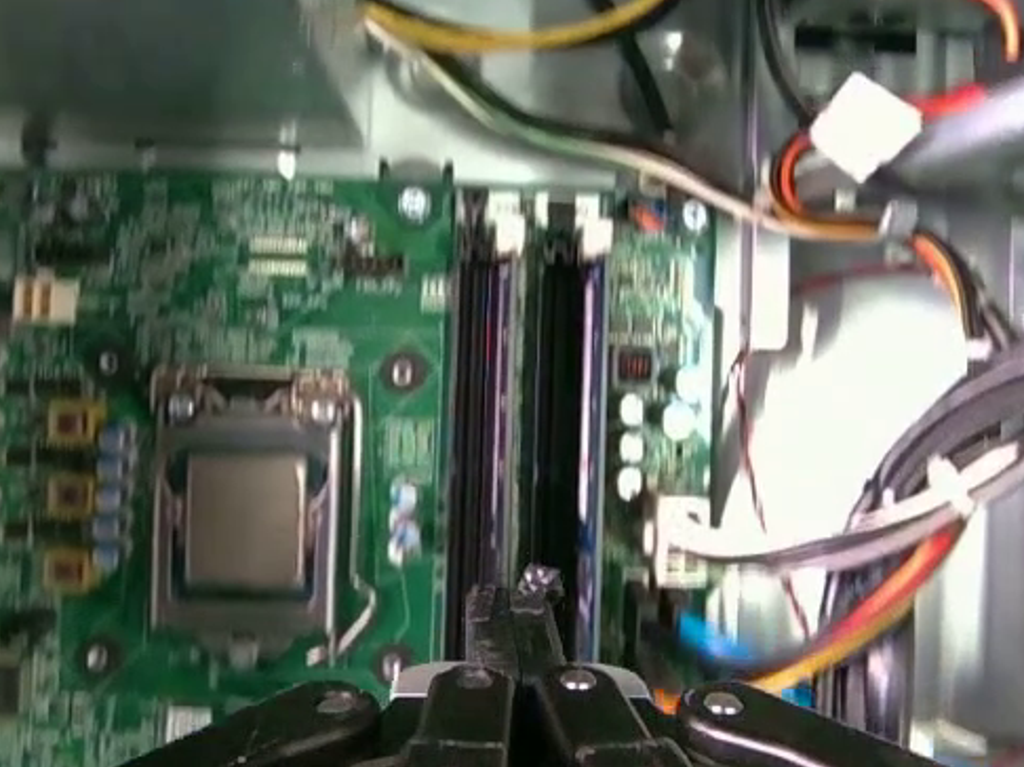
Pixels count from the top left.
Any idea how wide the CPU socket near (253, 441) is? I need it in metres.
0.046 m
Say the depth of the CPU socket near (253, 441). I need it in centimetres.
20.9 cm
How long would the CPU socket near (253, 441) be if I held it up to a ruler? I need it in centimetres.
6.9 cm
